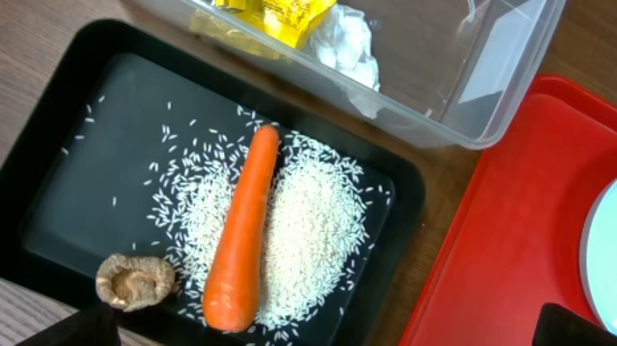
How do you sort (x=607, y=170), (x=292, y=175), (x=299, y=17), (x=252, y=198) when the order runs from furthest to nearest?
(x=607, y=170) > (x=292, y=175) > (x=252, y=198) > (x=299, y=17)

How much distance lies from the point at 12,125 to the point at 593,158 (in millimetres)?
481

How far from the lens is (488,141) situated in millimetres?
261

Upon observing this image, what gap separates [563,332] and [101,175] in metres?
0.323

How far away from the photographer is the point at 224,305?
294mm

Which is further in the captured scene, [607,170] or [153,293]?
[607,170]

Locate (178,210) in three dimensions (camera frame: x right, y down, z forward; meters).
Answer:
(-0.098, 0.028, 0.332)

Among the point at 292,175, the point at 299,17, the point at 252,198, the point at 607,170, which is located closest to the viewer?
the point at 299,17

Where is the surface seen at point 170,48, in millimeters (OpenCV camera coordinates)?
(-101, -92, 323)

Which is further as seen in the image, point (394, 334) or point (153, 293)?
point (394, 334)

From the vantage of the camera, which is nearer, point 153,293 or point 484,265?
point 153,293

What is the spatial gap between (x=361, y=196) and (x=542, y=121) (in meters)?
0.180

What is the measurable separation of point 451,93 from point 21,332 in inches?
14.99

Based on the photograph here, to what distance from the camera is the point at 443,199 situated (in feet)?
1.183

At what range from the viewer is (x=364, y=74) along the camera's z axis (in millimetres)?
327

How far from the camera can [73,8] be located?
337mm

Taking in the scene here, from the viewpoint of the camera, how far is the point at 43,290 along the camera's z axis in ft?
0.968

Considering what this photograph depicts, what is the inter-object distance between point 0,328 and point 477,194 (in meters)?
0.379

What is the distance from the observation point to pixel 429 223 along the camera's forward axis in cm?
35.8

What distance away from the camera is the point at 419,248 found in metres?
0.355

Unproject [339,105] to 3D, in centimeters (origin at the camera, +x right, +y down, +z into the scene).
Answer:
(2.5, -5.4, 34.2)

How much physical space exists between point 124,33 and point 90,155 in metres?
0.094

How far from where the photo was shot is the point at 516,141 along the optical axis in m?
0.369
